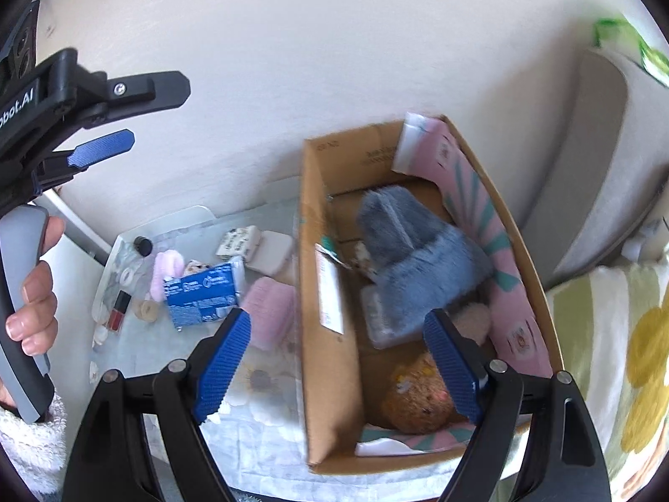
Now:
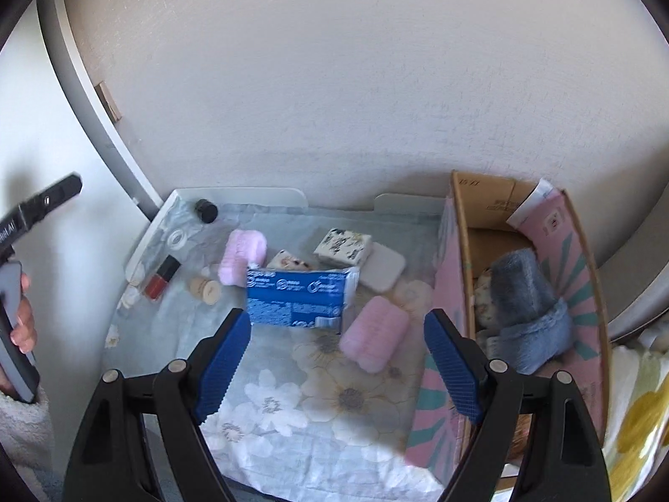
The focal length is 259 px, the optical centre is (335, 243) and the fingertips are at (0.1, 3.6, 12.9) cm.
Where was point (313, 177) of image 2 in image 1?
[207, 190]
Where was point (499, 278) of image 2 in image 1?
[361, 225]
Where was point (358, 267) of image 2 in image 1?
[244, 256]
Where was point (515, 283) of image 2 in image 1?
[376, 225]
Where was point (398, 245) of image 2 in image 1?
[287, 227]
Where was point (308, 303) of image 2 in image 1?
[207, 298]
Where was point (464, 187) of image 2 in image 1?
[323, 152]
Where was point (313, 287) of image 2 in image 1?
[207, 282]
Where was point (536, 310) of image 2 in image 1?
[413, 247]
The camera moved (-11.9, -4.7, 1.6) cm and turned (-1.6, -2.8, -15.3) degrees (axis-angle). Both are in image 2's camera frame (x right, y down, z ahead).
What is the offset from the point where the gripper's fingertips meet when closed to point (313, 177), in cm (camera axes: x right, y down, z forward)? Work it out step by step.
Same point in image 1: (207, 190)
Lens distortion: too large to triangulate
Estimated depth: about 34.2 cm
Right of the camera: about -3.0 cm
Down from the camera: about -8.9 cm
Offset = (right, down, depth) - fingertips = (-3.0, -8.9, 34.2) - (0.1, 3.6, 12.9) = (-3.1, -12.5, 21.3) cm
Is that point where the fingertips would close? no
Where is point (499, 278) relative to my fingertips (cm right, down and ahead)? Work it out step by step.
Same point in image 1: (361, 225)
Lens distortion: too large to triangulate
Estimated depth: about 21.5 cm
Right of the camera: about 16.2 cm
Down from the camera: about 3.5 cm
Offset = (right, down, depth) - fingertips = (16.2, 3.5, 21.5) - (0.1, 3.6, 12.9) = (16.1, -0.1, 8.6) cm
Is that point where the fingertips would close? no
